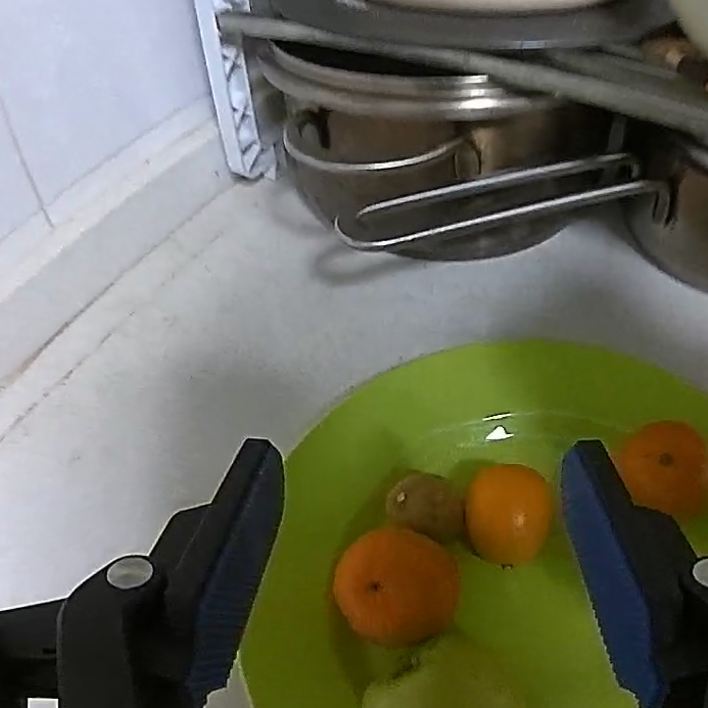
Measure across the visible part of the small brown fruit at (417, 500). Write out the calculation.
Actual span ≈ 2.8 cm
Edges: (390, 489), (463, 518)
Apparent span = √((463 - 390)² + (518 - 489)²) = 79 px
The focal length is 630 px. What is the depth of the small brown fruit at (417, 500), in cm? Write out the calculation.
Distance from the camera = focal length × actual span / apparent span = 630 × 2.8 / 79 = 22.3 cm
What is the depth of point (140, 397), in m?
0.284
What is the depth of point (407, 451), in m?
0.253
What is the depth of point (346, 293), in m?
0.334
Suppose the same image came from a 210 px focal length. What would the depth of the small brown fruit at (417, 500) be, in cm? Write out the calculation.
Distance from the camera = focal length × actual span / apparent span = 210 × 2.8 / 79 = 7.4 cm
